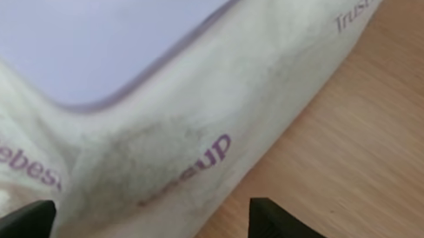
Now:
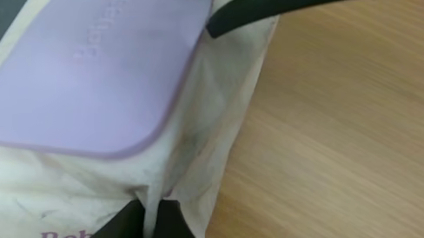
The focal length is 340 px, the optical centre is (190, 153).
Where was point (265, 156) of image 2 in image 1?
[364, 110]
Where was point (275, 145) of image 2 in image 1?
[378, 98]
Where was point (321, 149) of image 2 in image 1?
out of view
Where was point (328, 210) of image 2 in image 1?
out of view
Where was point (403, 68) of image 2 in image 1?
out of view
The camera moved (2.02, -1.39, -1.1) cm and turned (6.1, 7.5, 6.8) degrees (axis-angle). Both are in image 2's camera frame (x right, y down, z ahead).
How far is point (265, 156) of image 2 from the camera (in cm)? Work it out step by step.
Same point in image 1: (364, 110)
Lens distortion: small
Without the rotation = (364, 110) rotated by (-6.1, -7.5, -6.8) degrees = (306, 131)
Shift in x = 306 - 265 = 41 px
Pixels from centre = 306 - 190 = 116 px
Depth = (focal length * move right - pixels from centre * move ahead) / shift = (340 * 2.02 - 116 * (-1.1)) / 41 = (686.8 - (-127.6)) / 41 = 814.4 / 41 = 19.9 cm
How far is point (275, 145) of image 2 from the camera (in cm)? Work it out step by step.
Same point in image 1: (378, 98)
Lens distortion: small
Without the rotation = (378, 98) rotated by (-6.1, -7.5, -6.8) degrees = (316, 119)
Shift in x = 316 - 275 = 41 px
Pixels from centre = 316 - 190 = 126 px
Depth = (focal length * move right - pixels from centre * move ahead) / shift = (340 * 2.02 - 126 * (-1.1)) / 41 = (686.8 - (-138.6)) / 41 = 825.4 / 41 = 20.1 cm
